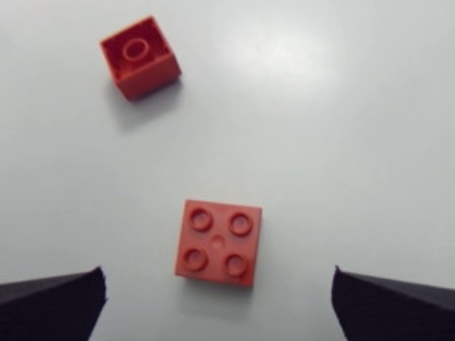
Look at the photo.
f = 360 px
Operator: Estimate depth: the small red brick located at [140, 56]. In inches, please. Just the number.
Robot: 6.6
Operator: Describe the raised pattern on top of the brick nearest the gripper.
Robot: It has four round studs arranged in a two-by-two square.
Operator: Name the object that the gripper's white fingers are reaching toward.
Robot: The gripper's fingers are black, not white; they're reaching toward a red brick.
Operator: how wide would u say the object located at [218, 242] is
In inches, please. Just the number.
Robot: 1.2
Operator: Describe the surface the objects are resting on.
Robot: A smooth, plain, pale grey-white surface.
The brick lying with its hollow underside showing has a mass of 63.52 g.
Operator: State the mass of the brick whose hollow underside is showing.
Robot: 63.52 g
